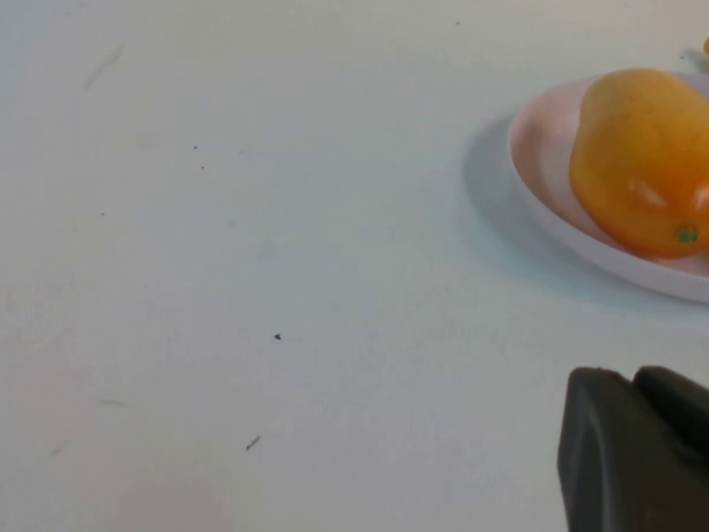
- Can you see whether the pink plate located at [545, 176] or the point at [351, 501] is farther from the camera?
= pink plate located at [545, 176]
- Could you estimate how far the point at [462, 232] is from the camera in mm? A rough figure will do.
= 339
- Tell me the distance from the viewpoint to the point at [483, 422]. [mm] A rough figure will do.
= 258
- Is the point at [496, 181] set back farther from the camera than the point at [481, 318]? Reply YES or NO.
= YES
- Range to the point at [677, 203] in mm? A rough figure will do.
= 278
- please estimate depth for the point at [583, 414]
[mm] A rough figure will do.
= 101
